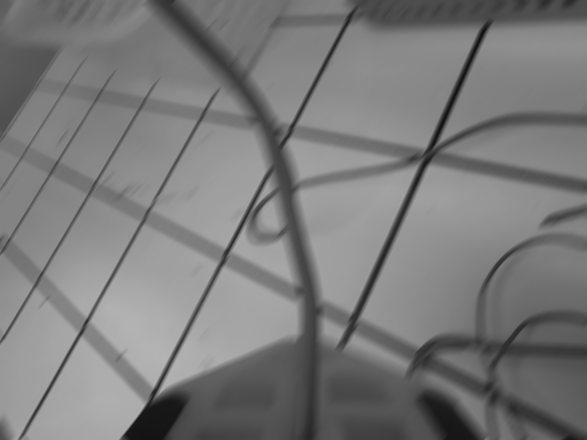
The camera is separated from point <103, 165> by 36.2 centimetres.
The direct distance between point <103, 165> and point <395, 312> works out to 32.0 centimetres.
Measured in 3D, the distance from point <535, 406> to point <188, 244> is 21.8 centimetres.
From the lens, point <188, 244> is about 26.4 centimetres away.
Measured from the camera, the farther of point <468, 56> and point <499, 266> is point <468, 56>.
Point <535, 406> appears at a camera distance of 14.0 centimetres.
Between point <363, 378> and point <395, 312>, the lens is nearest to point <363, 378>.
